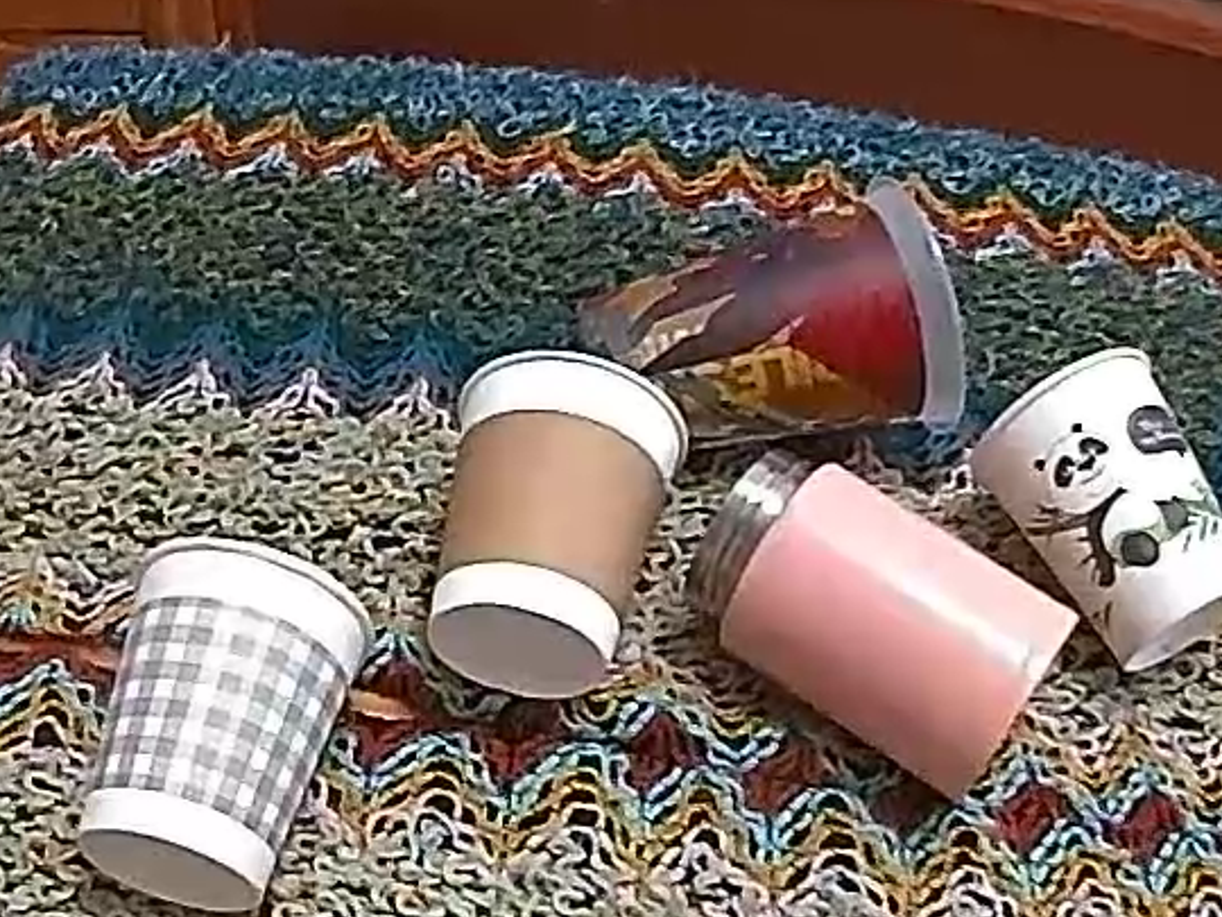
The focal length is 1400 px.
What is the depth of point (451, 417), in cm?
48.7
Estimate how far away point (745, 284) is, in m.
0.430
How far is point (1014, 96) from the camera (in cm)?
130.2
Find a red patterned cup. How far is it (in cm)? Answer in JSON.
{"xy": [790, 336], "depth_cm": 42.4}
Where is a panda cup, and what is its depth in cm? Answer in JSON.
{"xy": [1112, 506], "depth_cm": 39.2}
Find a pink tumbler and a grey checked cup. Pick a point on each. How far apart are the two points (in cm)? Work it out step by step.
Pink tumbler: pixel (881, 619), depth ≈ 37.0 cm
Grey checked cup: pixel (225, 721), depth ≈ 35.4 cm
Difference across the image ≈ 17.7 cm
Depth difference = 37.0 − 35.4 = 1.6 cm
Distance = √(difference across the image² + depth difference²) = √(17.7² + 1.6²) = 17.8 cm
